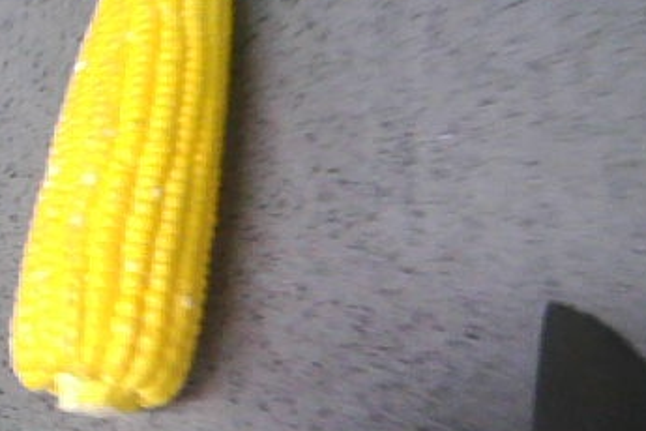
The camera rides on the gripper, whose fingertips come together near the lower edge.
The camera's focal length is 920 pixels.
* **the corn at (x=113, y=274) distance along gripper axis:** 12 centimetres
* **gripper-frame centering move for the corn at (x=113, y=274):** 4 centimetres to the left / 4 centimetres down
